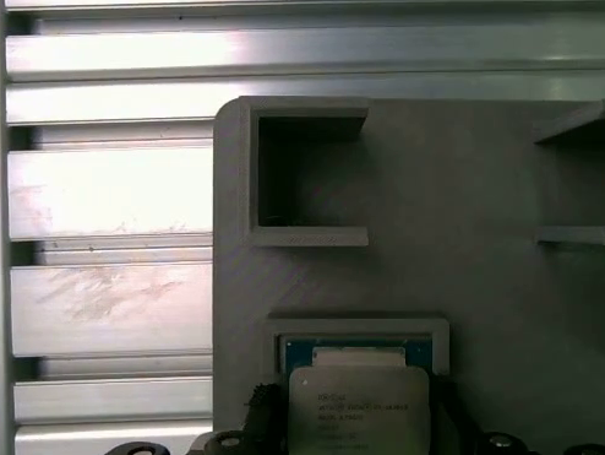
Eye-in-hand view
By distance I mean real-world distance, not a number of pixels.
The distance from the spot at pixel (7, 265) to the spot at pixel (271, 175) is 101 mm.
The distance between the camera and the computer processor seen at (358, 348) comes out to 150 mm.
The camera is separated from the spot at pixel (271, 175) by 144 mm.
Measured from the camera, the spot at pixel (176, 174) is 169 mm away.
In this image, the depth of the spot at pixel (7, 265) is roughly 172 mm.
From where the picture was taken, the spot at pixel (213, 135) is about 165 mm away.
